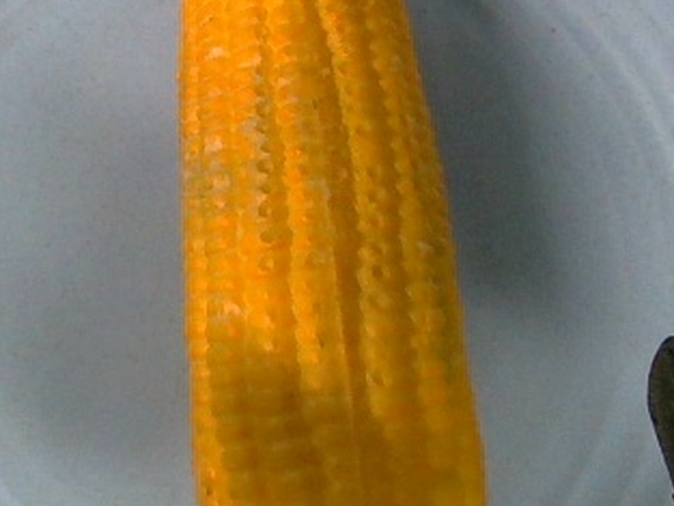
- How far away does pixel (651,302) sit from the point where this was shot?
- Maybe 19.5 centimeters.
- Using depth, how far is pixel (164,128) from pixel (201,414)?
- I'd say 7.0 centimeters.
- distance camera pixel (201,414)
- Looks like 14.6 centimeters.
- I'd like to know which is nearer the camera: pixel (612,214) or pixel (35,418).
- Closer: pixel (35,418)
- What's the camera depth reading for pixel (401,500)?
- I'd say 13.7 centimeters.
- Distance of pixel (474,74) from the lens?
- Its depth is about 20.1 centimeters.
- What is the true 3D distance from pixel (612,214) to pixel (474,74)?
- Around 4.4 centimeters, point to point.
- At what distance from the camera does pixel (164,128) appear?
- Roughly 18.6 centimeters.
